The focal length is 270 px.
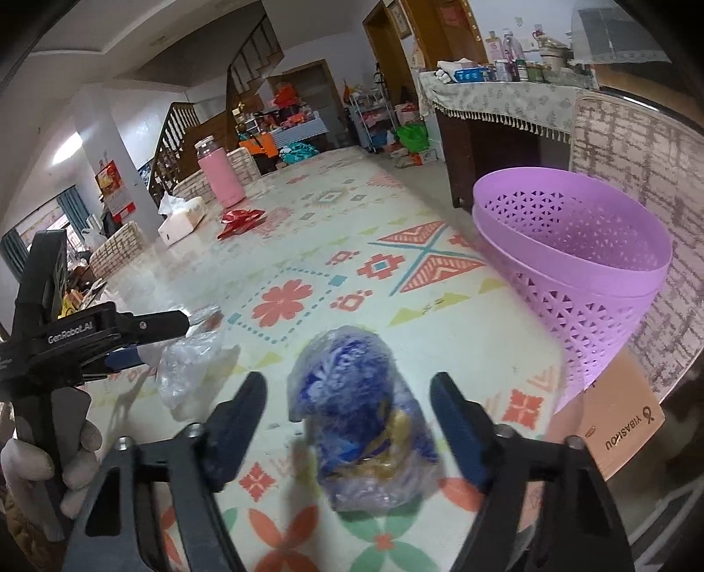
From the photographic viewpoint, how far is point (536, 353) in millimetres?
116

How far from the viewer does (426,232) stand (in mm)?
228

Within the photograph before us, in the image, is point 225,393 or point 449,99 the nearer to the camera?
point 225,393

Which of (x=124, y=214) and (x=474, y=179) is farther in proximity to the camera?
(x=124, y=214)

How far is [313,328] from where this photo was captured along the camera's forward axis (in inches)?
7.27

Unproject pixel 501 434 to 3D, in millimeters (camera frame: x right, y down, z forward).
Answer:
(46, 39, 64)

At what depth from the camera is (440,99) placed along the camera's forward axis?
1.149 metres

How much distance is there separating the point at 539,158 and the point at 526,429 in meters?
1.853

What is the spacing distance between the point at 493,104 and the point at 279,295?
122.0cm

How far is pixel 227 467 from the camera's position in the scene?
65mm

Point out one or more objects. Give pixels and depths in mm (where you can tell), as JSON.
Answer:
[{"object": "blue-printed plastic bag", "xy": [365, 423], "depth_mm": 84}, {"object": "lilac perforated plastic basket", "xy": [585, 282]}]

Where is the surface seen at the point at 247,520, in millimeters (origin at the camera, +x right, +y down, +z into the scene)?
(-50, 109, 96)

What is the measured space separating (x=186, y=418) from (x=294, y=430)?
0.093 m

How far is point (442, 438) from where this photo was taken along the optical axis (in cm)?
10.5

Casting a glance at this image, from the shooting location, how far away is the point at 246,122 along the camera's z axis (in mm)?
2411

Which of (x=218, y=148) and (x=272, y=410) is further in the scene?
(x=218, y=148)

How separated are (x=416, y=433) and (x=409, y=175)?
2850 mm

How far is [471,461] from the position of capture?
0.065 m
